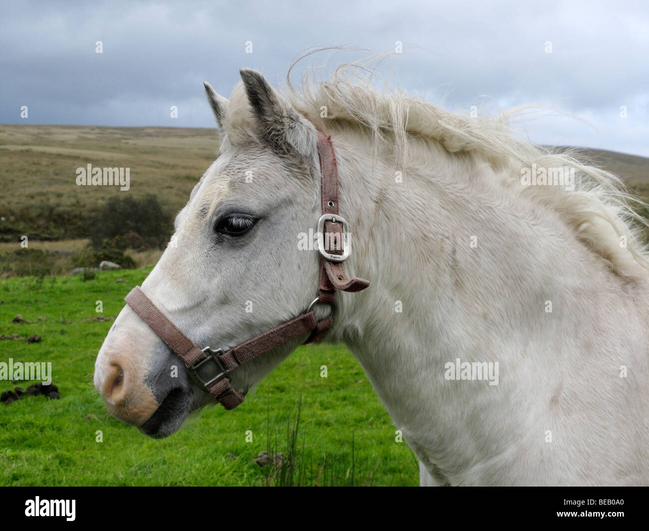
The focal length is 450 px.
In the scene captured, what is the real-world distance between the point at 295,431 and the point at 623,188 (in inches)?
139

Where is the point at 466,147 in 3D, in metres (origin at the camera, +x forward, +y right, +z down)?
(2.42, 0.76, -0.63)

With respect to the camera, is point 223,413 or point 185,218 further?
point 223,413

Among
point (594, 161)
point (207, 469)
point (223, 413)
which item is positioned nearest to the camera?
point (594, 161)

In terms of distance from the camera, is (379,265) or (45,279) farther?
(45,279)

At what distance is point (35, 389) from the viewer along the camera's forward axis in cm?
742

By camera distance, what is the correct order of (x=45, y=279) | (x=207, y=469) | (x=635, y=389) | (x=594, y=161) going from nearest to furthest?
(x=635, y=389)
(x=594, y=161)
(x=207, y=469)
(x=45, y=279)

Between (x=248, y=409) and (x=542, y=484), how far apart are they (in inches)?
242

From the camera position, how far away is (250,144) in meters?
2.27

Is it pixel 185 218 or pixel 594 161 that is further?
pixel 594 161

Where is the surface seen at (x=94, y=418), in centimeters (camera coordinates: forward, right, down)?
(680, -346, 231)

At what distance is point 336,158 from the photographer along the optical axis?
7.30 feet

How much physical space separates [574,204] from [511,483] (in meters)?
1.47

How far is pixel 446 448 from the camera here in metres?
2.26

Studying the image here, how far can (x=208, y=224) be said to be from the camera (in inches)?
82.6

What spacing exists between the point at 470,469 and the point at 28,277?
1609 centimetres

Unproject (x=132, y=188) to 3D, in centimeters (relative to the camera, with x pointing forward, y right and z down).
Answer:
(4303, -1824, -728)

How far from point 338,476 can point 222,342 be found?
10.8 ft

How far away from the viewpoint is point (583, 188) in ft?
8.58

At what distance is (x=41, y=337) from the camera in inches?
384

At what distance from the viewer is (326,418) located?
7.34 m

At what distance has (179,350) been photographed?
2027 mm
